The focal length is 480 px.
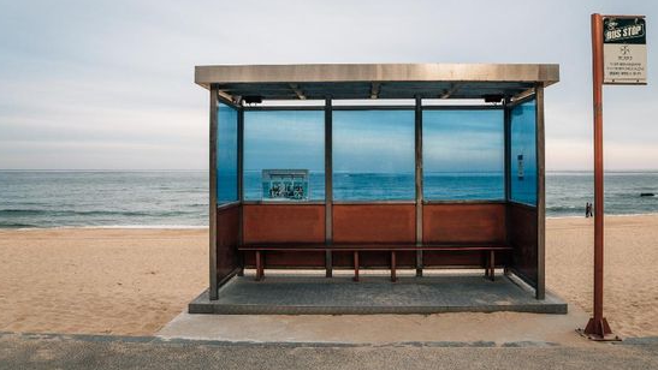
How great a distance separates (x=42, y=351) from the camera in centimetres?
483

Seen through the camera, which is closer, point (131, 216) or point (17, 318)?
point (17, 318)

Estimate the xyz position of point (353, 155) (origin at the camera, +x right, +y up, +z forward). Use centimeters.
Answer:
(39, 48, 773)

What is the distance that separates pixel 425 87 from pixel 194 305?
4301 millimetres

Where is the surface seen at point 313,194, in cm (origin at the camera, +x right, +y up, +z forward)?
(-25, -15, 774)

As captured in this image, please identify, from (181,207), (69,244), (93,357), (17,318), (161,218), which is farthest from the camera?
(181,207)

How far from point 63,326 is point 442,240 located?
5.61 metres

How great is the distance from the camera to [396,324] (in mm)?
5557

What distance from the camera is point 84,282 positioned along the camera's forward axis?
9.88 m

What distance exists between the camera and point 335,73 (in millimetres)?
5939

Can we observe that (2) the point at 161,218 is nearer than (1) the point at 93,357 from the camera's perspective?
No

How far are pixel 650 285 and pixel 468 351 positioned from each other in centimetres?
646

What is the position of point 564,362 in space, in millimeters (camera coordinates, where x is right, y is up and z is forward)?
(2195, -1651, 4406)

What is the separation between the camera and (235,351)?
4782 millimetres

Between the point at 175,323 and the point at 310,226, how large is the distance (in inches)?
107

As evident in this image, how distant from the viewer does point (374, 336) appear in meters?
5.18

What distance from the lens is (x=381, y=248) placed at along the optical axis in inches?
286

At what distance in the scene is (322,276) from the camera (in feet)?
25.1

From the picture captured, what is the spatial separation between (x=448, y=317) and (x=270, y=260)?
3.14 meters

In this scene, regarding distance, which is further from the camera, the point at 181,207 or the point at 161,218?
the point at 181,207

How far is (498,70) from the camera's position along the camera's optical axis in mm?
5893

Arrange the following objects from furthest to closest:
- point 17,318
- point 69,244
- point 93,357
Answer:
point 69,244 > point 17,318 > point 93,357

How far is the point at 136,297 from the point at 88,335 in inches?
132
